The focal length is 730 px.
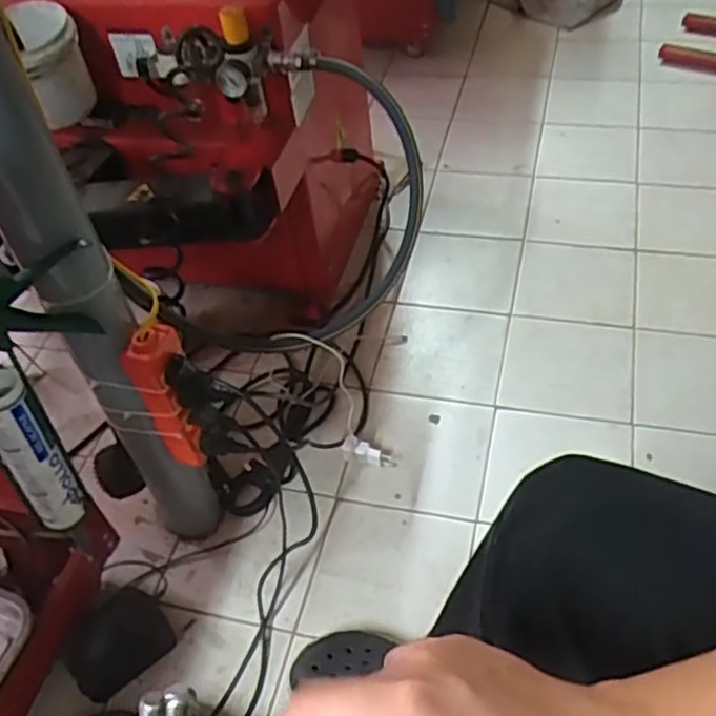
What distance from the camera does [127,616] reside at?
93.6 cm

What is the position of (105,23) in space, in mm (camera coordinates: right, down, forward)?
(-345, -456, 1019)

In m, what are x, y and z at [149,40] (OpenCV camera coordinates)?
(-0.281, -0.429, 1.007)

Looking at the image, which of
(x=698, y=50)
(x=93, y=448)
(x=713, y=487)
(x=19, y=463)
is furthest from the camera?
(x=698, y=50)

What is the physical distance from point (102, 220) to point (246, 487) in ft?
1.365

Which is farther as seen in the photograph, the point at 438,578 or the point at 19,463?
the point at 438,578

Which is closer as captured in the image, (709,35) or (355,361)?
(355,361)

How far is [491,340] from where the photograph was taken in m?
1.248

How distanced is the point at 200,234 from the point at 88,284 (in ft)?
0.966

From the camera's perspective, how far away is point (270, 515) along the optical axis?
102.8 centimetres

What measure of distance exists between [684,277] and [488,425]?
0.500 metres

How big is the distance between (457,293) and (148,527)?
2.179 ft

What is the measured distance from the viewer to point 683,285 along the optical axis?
129.8cm

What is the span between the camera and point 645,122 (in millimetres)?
1698

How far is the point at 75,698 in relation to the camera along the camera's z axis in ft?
2.875

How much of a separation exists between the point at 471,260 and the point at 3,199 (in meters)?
0.938

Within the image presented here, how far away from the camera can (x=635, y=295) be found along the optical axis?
1.287 metres

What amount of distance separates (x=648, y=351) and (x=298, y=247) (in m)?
0.586

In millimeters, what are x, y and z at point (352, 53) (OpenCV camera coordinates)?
(-13, -740, 1806)

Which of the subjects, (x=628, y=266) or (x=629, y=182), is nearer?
(x=628, y=266)

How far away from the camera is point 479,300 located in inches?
51.37

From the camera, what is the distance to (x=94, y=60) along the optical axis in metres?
1.079

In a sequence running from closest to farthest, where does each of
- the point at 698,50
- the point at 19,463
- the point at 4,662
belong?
the point at 19,463 → the point at 4,662 → the point at 698,50
